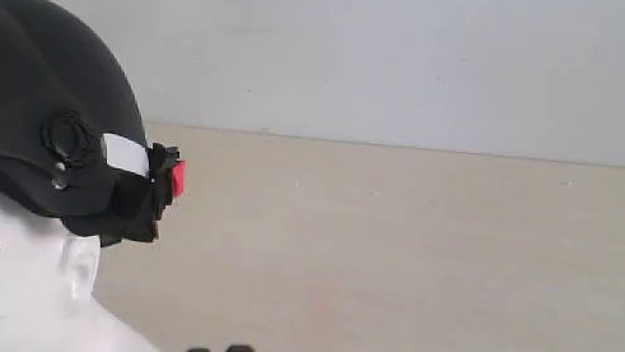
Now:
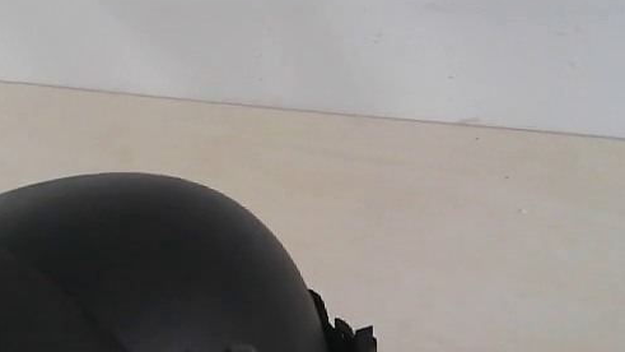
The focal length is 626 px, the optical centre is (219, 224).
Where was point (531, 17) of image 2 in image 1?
[300, 38]
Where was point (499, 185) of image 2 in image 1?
[281, 168]
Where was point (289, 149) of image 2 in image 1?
hidden
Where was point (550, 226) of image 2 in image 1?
[313, 192]
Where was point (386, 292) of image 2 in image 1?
[195, 236]
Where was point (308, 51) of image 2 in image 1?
[145, 60]
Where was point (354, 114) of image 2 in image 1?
[178, 121]
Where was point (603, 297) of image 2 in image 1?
[345, 233]
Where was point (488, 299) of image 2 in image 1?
[269, 237]
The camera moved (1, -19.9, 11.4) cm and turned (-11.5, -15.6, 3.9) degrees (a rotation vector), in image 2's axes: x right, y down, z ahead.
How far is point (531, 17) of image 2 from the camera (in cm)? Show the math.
Same point in image 1: (300, 38)
Lens distortion: small
Corrected for the turn = (300, 38) rotated by (11.5, 15.6, -3.9) degrees = (481, -144)
Shift in y = -144 - 17 = -161 px
Pixels from centre = -144 - 224 = -368 px
Depth = (focal length * move down - pixels from centre * move ahead) / shift = (626 * (-19.9) - (-368) * 11.4) / (-161) = (-12457.4 - (-4195.2)) / (-161) = -8262.2 / (-161) = 51.3 cm
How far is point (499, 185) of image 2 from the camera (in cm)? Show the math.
Same point in image 1: (281, 168)
Lens distortion: small
Corrected for the turn = (281, 168) rotated by (11.5, 15.6, -3.9) degrees = (460, 17)
Shift in y = 17 - 185 = -168 px
Pixels from centre = 17 - 224 = -207 px
Depth = (focal length * move down - pixels from centre * move ahead) / shift = (626 * (-19.9) - (-207) * 11.4) / (-168) = (-12457.4 - (-2359.8)) / (-168) = -10097.6 / (-168) = 60.1 cm
